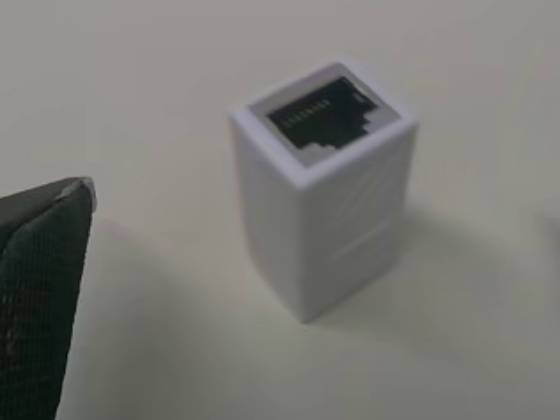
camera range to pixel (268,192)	3.6in
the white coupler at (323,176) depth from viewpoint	3.3in
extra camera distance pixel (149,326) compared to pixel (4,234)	1.4in
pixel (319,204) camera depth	3.5in
